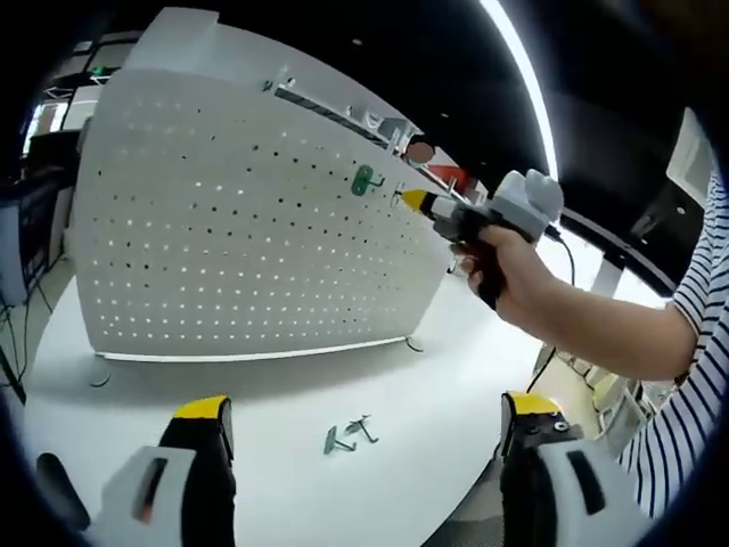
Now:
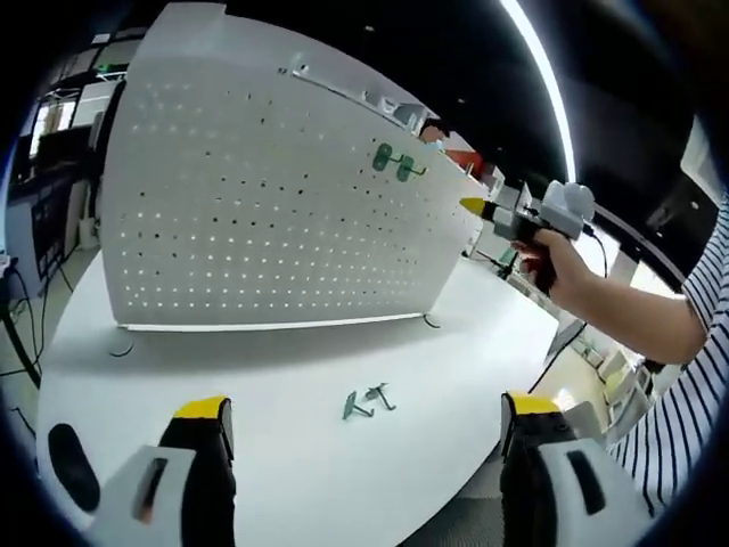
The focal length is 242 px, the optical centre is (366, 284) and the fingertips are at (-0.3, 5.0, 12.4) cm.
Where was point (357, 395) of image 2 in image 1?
[338, 430]
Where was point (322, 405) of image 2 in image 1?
[303, 440]
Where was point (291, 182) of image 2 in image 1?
[268, 210]
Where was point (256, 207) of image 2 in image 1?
[232, 237]
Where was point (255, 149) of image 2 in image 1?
[232, 173]
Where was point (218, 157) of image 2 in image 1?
[194, 182]
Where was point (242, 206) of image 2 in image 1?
[217, 236]
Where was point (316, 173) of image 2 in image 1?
[294, 200]
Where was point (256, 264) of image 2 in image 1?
[232, 296]
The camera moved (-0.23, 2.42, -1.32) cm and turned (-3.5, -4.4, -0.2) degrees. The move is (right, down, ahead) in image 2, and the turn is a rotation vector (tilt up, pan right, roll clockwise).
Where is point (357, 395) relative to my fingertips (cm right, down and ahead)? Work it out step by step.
In image 1: (338, 430)
Lens distortion: too large to triangulate
Depth by eye ≈ 33.1 cm
Right of the camera ≈ -1.2 cm
Down from the camera ≈ 16.5 cm
From the fingertips = (right, down, depth) - fingertips = (-1.2, 16.5, 33.1) - (-0.3, 5.0, 12.4) = (-0.9, 11.5, 20.7) cm
Would closing now pinch that exact spot? no
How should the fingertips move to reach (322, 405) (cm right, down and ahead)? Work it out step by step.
In image 1: (303, 440)
Lens distortion: too large to triangulate
Depth by eye ≈ 29.4 cm
Right of the camera ≈ -5.8 cm
Down from the camera ≈ 16.4 cm
From the fingertips = (right, down, depth) - fingertips = (-5.8, 16.4, 29.4) - (-0.3, 5.0, 12.4) = (-5.5, 11.4, 17.0) cm
Would closing now pinch that exact spot? no
